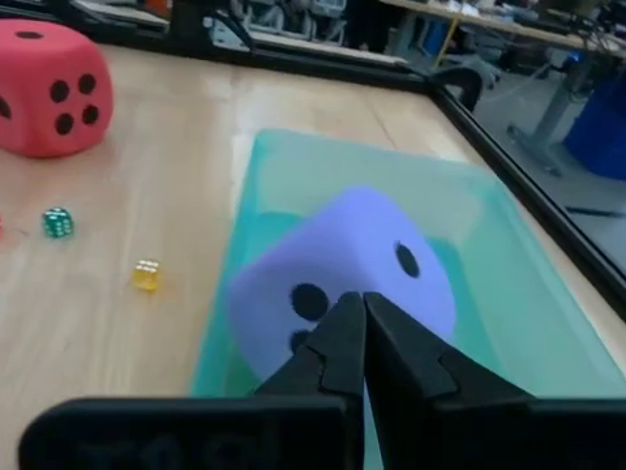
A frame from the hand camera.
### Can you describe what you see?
I see a wooden table with a large purple die in a translucent teal bin near my black gripper, a large red die and small green and yellow dice to the left, and a cluttered workspace in the background.

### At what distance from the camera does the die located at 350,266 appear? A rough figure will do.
Roughly 0.16 meters.

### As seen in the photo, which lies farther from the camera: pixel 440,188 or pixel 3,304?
Pixel 440,188.

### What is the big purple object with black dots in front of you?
It is a large purple die.

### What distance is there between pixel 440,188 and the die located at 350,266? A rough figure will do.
Roughly 0.21 meters.

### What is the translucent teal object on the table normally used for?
It is a tray or bin, normally used for holding or storing things.

